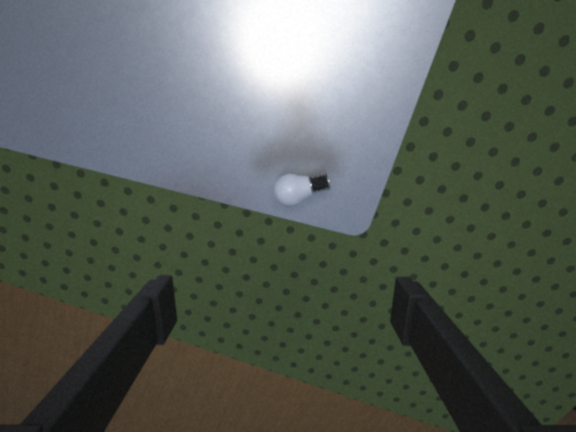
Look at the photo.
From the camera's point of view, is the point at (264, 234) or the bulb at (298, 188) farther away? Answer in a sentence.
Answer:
Between the bulb at (298, 188) and the point at (264, 234), the greater distance from the camera belongs to the point at (264, 234).
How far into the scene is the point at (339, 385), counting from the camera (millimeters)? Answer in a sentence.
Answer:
Measured from the camera, the point at (339, 385) is 365 millimeters away.
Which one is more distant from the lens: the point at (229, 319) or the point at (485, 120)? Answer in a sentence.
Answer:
Of the point at (229, 319) and the point at (485, 120), the camera is farther from the point at (229, 319).
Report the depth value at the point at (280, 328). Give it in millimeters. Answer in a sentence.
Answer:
In camera coordinates, the point at (280, 328) has a depth of 338 millimeters.
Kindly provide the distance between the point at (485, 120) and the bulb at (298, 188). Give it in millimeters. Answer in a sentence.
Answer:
Measured in 3D, the distance from the point at (485, 120) to the bulb at (298, 188) is 174 millimeters.
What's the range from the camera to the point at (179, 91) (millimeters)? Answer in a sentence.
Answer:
The point at (179, 91) lies at roughly 253 millimeters from the camera.
